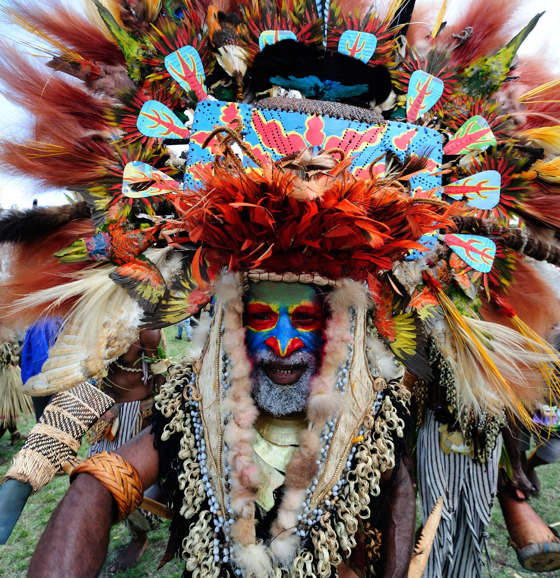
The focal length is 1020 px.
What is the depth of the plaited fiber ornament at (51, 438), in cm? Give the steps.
Endpoints: (94, 386), (22, 481)
True span ~ 17.4 cm
Span in the image = sqrt((94 - 22)**2 + (481 - 386)**2) = 119 px
Depth = focal length * true span / span in the image = 1020 * 17.4 / 119 = 149.1 cm
